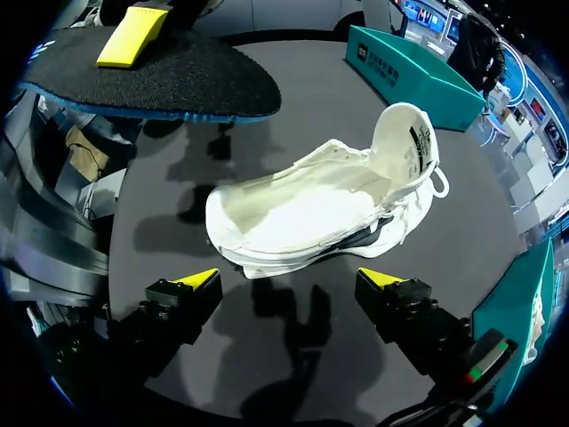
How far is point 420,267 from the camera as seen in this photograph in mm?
211

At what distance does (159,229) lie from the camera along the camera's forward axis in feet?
0.773

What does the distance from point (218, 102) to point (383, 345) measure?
0.290 metres

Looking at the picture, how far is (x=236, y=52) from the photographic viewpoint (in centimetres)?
9.1

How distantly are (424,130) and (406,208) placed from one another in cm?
11.8

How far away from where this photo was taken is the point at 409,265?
0.214m

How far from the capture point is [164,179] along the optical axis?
0.274m

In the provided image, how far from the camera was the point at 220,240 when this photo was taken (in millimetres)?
130

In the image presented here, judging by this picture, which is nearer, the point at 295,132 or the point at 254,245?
the point at 254,245

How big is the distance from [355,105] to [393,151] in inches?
11.10

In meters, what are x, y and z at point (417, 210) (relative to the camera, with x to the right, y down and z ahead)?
(0.162, 0.007, 0.197)

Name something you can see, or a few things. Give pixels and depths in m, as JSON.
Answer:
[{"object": "shoe", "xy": [403, 147], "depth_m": 0.127}, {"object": "dark slab", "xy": [152, 75], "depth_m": 0.051}]

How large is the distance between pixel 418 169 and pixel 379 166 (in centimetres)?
6.2

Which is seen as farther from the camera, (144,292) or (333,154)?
(144,292)

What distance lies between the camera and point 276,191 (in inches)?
7.27

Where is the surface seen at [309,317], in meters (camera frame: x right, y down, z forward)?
(0.025, 0.131, 0.192)

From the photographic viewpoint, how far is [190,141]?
0.309 m

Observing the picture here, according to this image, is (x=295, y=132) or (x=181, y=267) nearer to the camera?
(x=181, y=267)
